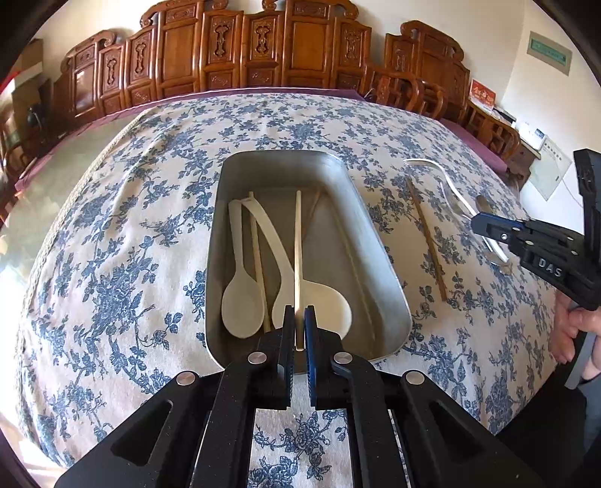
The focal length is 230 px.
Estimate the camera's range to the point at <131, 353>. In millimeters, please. 137
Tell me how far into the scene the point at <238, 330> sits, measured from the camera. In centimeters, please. 14.5
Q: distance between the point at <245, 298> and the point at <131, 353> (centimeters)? 11.0
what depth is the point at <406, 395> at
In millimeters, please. 59
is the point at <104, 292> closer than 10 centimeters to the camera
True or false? False
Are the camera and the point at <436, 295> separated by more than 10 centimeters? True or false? True
